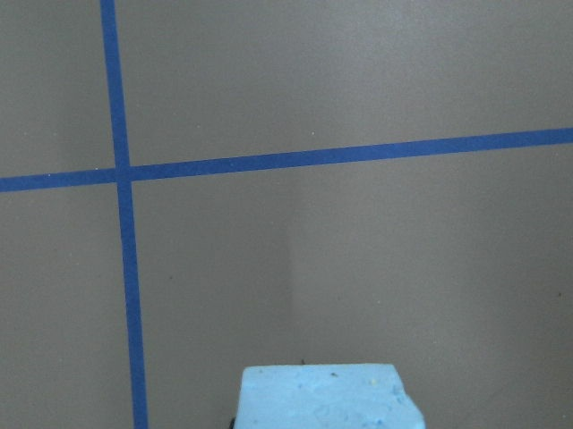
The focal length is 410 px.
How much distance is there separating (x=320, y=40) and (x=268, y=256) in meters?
0.15

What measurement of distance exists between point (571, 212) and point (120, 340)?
31.5 centimetres

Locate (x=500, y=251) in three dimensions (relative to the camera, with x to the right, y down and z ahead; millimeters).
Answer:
(141, 26, 273)

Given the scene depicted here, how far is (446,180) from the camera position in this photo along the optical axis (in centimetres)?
27.5

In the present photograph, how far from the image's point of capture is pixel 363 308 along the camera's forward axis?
277 millimetres

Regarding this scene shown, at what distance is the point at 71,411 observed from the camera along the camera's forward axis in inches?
11.24

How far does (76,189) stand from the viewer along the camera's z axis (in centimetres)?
28.5

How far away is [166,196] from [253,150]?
0.222 feet

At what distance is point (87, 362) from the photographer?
11.21 inches

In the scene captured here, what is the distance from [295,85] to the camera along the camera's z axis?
278mm

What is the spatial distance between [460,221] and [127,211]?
22.5cm

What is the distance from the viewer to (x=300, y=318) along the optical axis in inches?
10.98

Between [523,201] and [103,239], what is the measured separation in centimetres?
28.4

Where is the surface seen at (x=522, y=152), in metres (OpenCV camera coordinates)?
(0.156, -0.040, 0.272)

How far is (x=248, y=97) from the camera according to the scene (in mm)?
279

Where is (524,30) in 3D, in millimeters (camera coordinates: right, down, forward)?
(157, -121, 272)

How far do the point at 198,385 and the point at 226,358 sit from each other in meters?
0.03

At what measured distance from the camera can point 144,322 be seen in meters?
0.28
